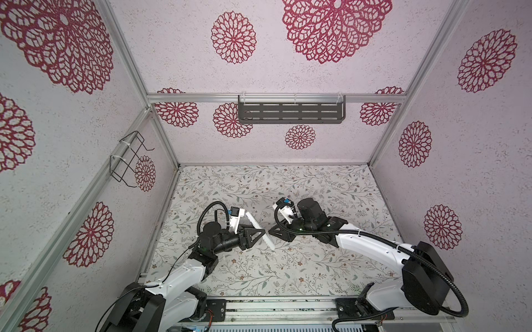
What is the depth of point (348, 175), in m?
1.187
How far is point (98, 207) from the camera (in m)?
0.700
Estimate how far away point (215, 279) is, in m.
0.826
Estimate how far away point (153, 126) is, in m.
1.032
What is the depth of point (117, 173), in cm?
72.5
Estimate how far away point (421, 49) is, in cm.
81.4
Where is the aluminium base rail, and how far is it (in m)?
(221, 311), 0.744 m
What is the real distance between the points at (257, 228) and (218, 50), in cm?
70.7
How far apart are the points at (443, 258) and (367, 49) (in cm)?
86.2
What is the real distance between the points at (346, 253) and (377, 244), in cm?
42.9
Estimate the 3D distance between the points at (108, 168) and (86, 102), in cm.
21.1
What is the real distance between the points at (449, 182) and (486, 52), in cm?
41.9
